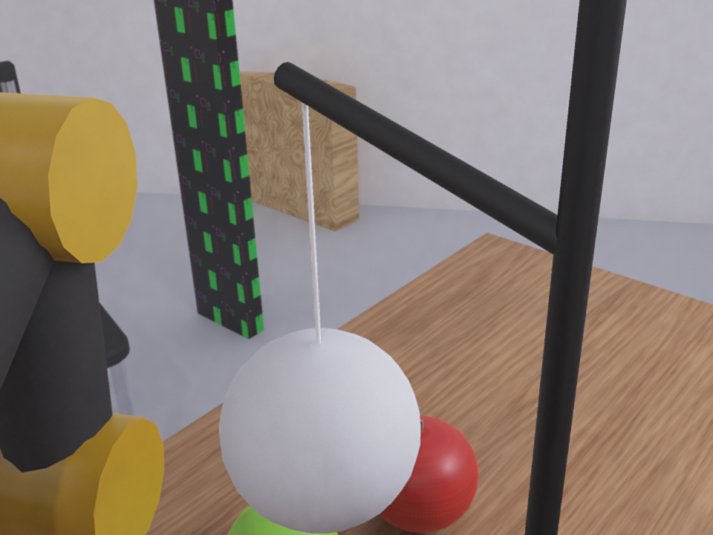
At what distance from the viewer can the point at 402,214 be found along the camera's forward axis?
2845 mm

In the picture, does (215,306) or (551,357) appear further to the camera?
(215,306)

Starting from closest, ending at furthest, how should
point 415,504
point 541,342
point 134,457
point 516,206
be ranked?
point 516,206 < point 134,457 < point 415,504 < point 541,342

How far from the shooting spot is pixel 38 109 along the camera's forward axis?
323mm

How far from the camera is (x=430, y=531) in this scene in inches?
22.45

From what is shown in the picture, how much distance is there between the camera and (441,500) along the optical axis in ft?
1.805

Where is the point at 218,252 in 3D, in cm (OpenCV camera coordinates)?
(-35.6, -3.9, 210.7)

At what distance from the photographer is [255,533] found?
506 millimetres

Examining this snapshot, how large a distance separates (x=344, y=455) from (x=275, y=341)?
0.046 meters

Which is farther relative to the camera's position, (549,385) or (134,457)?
(134,457)

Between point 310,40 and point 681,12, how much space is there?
1.144m

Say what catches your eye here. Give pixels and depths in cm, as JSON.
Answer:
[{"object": "ball", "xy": [319, 431], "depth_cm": 23.9}]

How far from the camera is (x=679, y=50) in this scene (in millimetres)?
2476

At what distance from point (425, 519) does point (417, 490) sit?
0.023m

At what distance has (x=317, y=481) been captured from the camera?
9.45 inches

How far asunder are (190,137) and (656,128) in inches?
58.94

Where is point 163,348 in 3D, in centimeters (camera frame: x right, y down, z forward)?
(-51.2, 21.3, 215.5)

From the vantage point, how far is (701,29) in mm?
2435
